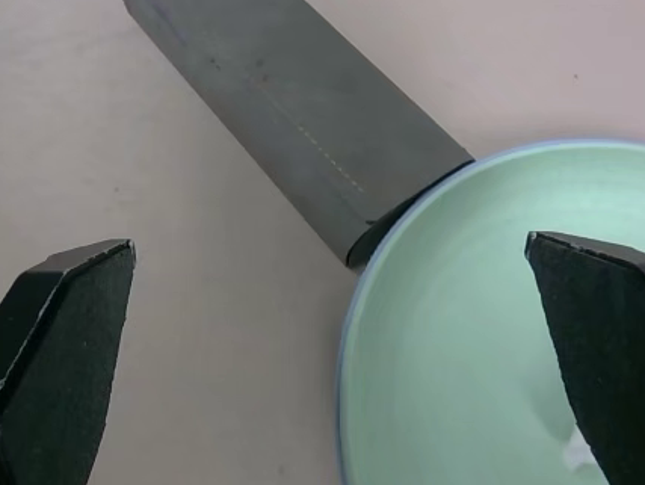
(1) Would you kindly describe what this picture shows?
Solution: Two dark gripper fingers reach in over a pale surface holding a light green round dish with a bluish rim, partly out of frame, beside a flat grey object with a dashed line along it.
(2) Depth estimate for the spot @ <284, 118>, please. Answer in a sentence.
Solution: The depth is 181 millimetres.
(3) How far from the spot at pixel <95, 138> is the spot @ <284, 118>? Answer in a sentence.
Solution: It comes to 68 millimetres.
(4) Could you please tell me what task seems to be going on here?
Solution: The gripper seems to be positioned over a tabletop, possibly to handle one of the items below it, though the exact task isn't clear.
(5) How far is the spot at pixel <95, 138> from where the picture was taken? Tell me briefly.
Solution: 196 millimetres.
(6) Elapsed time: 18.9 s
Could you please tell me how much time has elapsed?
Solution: 18.9 seconds
